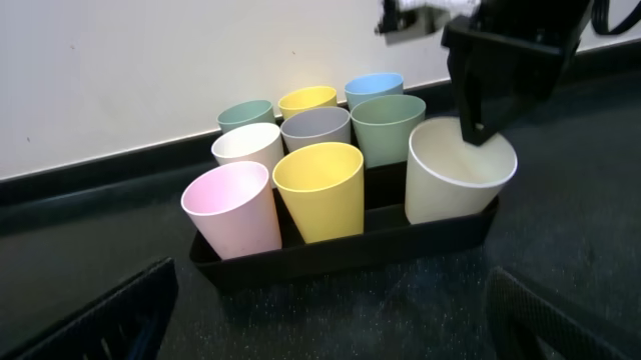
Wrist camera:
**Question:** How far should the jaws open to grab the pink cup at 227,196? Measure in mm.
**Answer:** 66

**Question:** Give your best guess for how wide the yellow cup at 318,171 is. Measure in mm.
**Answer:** 65

